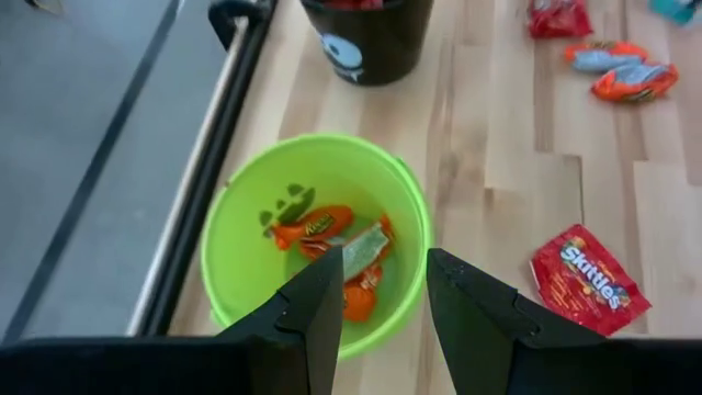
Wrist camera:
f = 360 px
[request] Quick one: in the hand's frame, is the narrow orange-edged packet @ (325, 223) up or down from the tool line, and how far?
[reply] 7.2 centimeters down
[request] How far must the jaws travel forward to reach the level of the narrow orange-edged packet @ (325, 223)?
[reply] 19.6 centimeters
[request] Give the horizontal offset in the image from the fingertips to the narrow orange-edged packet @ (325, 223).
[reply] 3.7 centimeters left
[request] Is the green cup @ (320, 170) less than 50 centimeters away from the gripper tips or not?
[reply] yep
